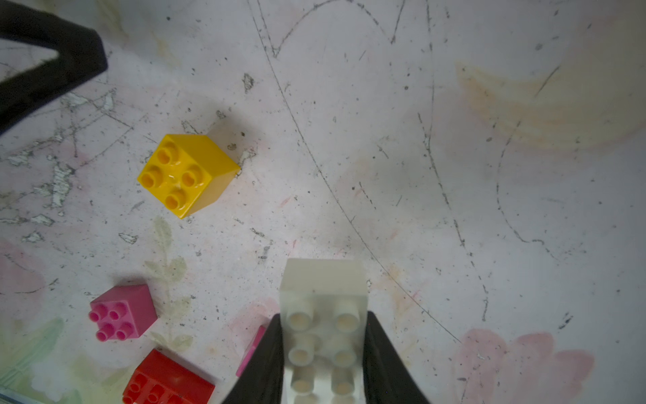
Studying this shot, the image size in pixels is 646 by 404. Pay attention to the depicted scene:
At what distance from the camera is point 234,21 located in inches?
5.47

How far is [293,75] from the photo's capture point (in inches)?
5.65

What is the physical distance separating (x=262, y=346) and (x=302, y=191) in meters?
0.098

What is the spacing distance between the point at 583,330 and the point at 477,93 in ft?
0.603

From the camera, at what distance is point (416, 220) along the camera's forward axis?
0.158m

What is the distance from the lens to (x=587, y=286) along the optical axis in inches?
6.31

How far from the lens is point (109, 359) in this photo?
207 millimetres

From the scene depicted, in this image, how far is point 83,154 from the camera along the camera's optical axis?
0.540ft

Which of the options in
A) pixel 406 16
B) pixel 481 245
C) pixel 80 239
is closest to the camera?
pixel 406 16

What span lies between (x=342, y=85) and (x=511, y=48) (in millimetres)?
100

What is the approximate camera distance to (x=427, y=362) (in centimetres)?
18.3

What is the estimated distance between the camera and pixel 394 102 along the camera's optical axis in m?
0.143

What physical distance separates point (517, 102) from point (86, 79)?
0.745ft

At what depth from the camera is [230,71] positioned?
0.145m

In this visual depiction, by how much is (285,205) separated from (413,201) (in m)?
0.089

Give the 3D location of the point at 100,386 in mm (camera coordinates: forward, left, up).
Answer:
(215, 208, -167)

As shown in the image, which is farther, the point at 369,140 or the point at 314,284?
the point at 369,140

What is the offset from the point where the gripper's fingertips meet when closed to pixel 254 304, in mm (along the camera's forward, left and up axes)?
(88, 54, -30)

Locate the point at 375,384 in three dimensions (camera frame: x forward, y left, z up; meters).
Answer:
(0.073, -0.018, -0.056)

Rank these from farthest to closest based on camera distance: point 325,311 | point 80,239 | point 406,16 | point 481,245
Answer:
point 80,239 > point 481,245 > point 406,16 > point 325,311

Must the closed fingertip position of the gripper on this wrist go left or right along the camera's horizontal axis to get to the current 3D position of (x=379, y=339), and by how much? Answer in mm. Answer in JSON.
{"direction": "right", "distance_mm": 19}

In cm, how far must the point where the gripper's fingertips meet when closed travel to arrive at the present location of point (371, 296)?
9.0

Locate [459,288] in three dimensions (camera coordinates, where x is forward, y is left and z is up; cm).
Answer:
(16.7, -10.3, -6.2)

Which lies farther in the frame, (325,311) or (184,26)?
(184,26)

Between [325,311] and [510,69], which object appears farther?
[510,69]

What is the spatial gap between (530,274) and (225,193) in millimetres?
225

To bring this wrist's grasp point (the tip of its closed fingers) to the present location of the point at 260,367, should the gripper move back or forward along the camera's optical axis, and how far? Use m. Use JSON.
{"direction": "back", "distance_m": 0.028}
